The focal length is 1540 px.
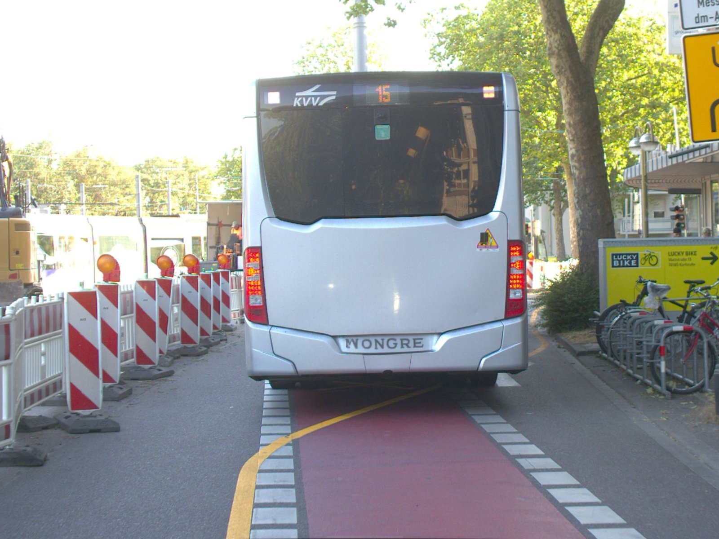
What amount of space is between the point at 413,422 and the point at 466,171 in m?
2.24

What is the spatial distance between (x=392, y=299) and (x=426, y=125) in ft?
4.93

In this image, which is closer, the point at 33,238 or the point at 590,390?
the point at 590,390

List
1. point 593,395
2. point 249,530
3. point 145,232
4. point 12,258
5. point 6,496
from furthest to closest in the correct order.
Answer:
point 145,232 → point 12,258 → point 593,395 → point 6,496 → point 249,530

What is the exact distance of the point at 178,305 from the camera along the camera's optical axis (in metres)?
20.6

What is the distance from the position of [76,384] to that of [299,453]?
8.42 ft

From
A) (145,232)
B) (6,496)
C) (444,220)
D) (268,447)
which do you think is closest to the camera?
(6,496)

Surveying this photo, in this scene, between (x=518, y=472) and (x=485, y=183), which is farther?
(x=485, y=183)

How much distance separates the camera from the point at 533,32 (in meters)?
59.4

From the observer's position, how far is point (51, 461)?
1089 centimetres

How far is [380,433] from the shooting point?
12750 mm

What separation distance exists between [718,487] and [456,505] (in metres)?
1.80

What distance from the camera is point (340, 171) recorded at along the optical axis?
13.1 m

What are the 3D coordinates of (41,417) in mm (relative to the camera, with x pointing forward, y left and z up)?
(13196, 2725, -1264)

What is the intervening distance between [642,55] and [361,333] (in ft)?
163

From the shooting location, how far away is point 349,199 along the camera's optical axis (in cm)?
1307

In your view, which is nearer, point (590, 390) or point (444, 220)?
point (444, 220)

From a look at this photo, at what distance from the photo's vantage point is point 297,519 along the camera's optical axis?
8635 millimetres

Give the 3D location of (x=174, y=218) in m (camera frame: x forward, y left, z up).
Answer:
(63.77, 7.66, 2.11)

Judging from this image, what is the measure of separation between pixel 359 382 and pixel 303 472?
10.9 feet

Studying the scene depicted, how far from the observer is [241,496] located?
31.2 feet

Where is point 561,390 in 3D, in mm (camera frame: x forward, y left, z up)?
(16333, -2143, -1273)

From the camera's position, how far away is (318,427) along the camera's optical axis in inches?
519
